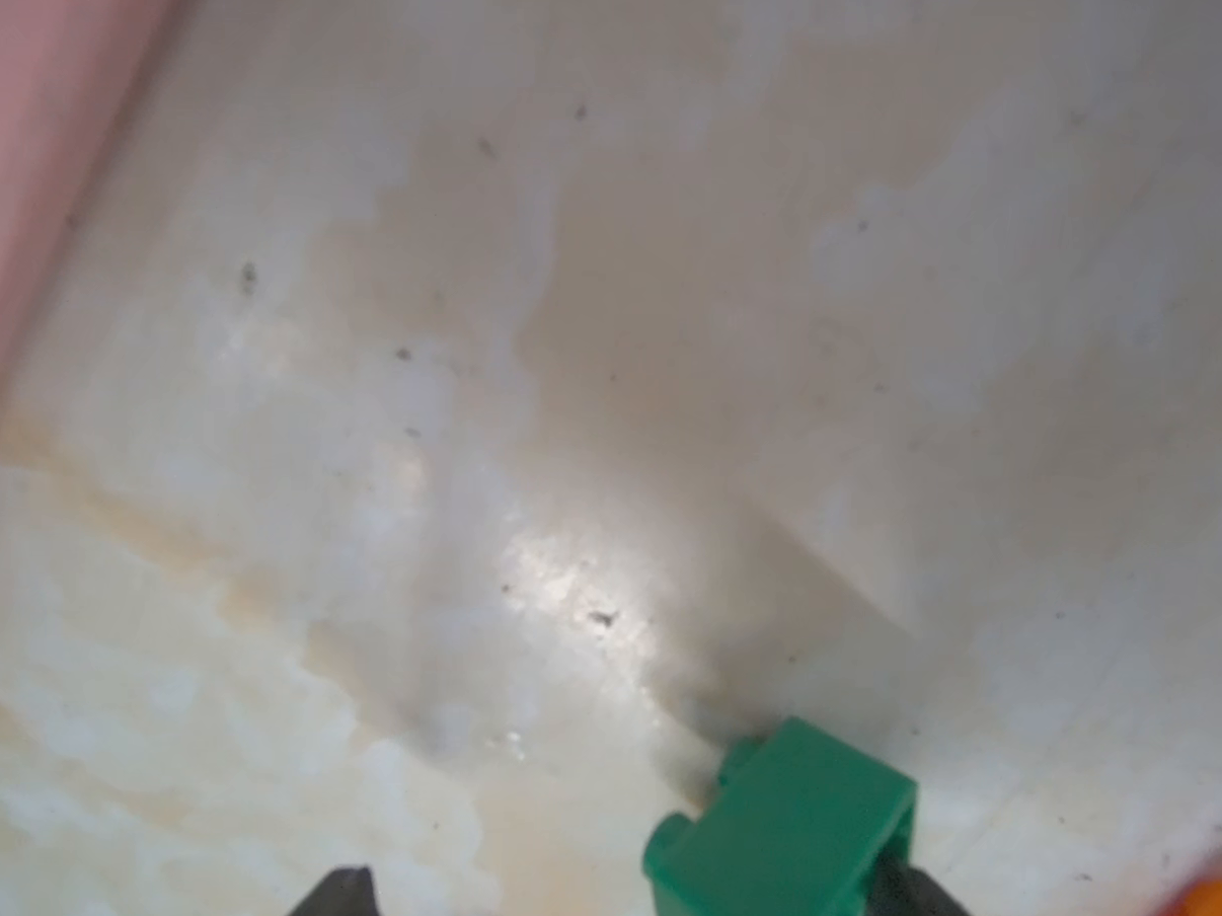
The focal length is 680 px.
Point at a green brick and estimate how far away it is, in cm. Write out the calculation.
Position in the image: (760, 875)
Opposite edges: (652, 887), (862, 911)
Apparent size = √((862 − 652)² + (911 − 887)²) = 211 px
Real size ≈ 2.7 cm
Distance = focal length × real size / apparent size = 680 × 2.7 / 211 = 8.7 cm
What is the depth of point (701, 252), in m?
0.071
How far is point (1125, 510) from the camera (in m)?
0.082
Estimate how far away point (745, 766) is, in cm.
9.6
